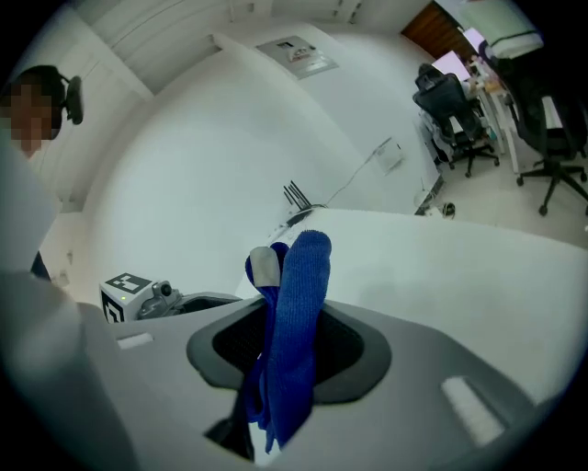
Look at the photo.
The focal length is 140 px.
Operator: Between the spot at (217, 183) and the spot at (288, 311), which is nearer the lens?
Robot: the spot at (288, 311)
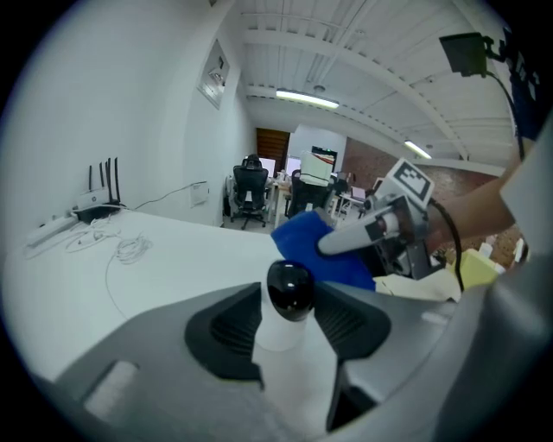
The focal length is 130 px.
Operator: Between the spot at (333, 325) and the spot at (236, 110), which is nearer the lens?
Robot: the spot at (333, 325)
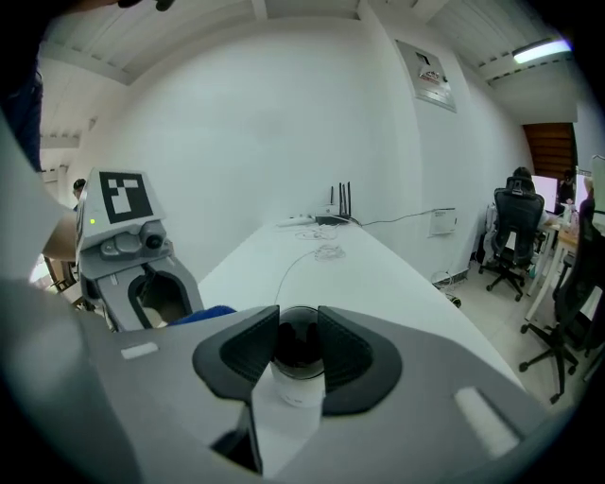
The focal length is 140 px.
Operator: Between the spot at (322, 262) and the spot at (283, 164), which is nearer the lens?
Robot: the spot at (322, 262)
